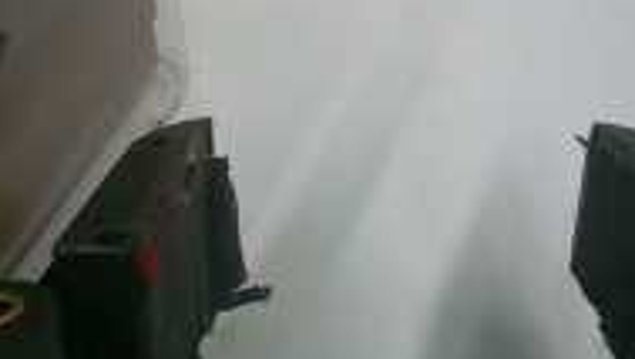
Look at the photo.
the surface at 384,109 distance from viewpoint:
0.14 metres
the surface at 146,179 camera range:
0.08 metres
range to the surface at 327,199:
0.13 metres
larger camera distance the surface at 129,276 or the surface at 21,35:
The surface at 21,35
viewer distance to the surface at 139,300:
0.07 metres
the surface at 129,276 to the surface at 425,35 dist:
0.10 metres
